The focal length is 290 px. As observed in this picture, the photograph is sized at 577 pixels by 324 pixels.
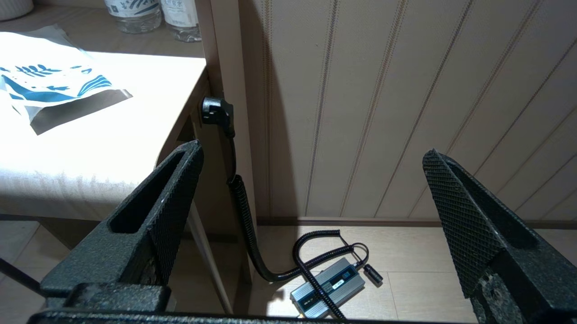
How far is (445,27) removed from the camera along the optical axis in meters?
0.583

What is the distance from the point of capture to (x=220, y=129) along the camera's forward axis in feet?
1.440

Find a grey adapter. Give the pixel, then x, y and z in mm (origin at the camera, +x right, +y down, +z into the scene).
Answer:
(326, 285), at (120, 420, 992)

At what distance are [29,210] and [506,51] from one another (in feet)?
2.782

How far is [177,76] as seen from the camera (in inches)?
13.97

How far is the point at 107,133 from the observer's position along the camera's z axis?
0.896 feet

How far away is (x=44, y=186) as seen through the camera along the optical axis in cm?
26.8

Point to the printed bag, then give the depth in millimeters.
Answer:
(49,90), 295 millimeters

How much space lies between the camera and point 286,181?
0.967m

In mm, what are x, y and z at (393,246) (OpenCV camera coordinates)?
(385, 317, 1098)

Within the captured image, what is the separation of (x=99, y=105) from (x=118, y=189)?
0.330 feet

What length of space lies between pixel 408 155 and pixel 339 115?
26.7cm

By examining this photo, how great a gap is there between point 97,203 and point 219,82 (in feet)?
0.695

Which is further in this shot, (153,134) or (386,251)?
(386,251)

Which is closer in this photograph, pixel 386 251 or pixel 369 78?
pixel 369 78

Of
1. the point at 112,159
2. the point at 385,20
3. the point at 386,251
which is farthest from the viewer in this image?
the point at 386,251

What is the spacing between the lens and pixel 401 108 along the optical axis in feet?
2.396

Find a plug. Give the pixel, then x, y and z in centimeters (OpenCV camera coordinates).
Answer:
[216,112], at (-9.9, -6.7, 38.6)

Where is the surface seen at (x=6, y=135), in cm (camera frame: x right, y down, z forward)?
(-24.9, -2.4, 25.2)

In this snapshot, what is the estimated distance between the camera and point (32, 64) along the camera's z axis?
32.6 centimetres
